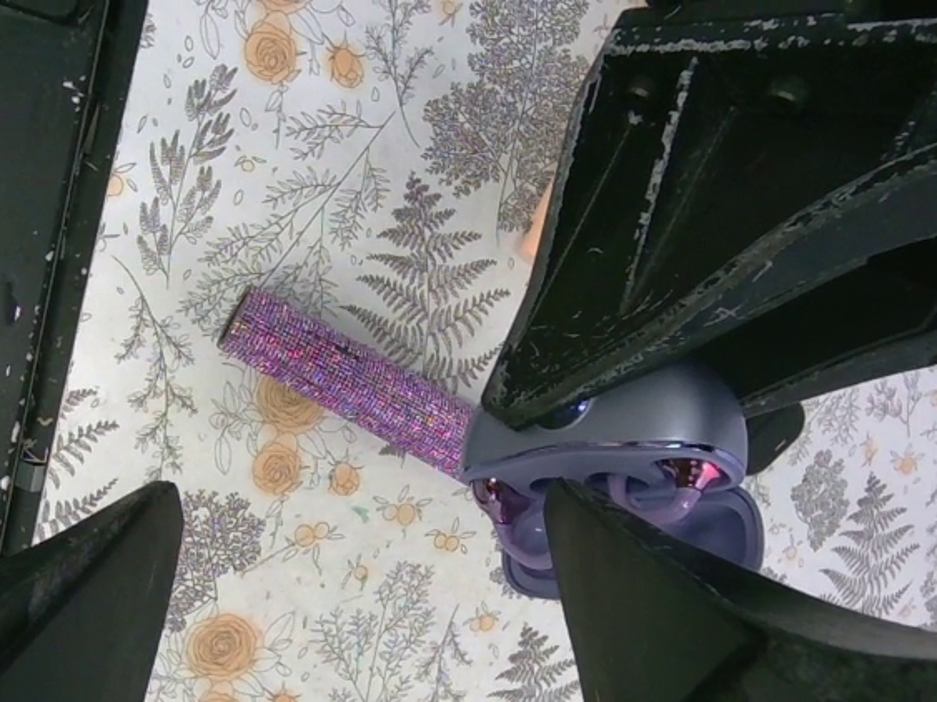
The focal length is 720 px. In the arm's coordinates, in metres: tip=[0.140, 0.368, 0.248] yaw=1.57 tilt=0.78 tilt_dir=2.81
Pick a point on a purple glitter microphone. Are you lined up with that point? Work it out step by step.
Purple glitter microphone: pixel (345, 370)
Going straight down, the gripper lands at: (226, 378)
Offset right in the image ≈ 0.055 m
Offset up in the image ≈ 0.006 m
Image right, in the arm's axes = (cos(yaw), sin(yaw)) = (cos(1.57), sin(1.57)) = (0.001, 1.000)
Image up, in the arm's axes = (-sin(yaw), cos(yaw)) = (-1.000, 0.001)
Move = offset right × image right + offset up × image up = 0.055 × (0.001, 1.000) + 0.006 × (-1.000, 0.001) = (-0.006, 0.055) m
New position = tip + move = (0.140, 0.368) + (-0.006, 0.055) = (0.134, 0.423) m
Distance to move = √((-0.006)² + 0.055²) = 0.055 m
Lined up (within 0.02 m)? 0.055 ≥ 0.02, so no
